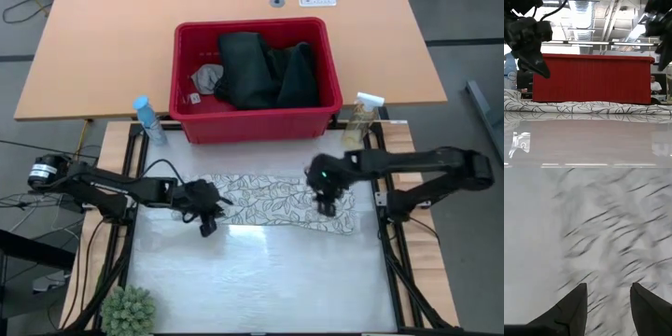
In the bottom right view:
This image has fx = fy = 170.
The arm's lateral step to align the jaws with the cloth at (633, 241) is 0.041 m to the right.
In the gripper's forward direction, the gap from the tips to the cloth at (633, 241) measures 0.110 m.
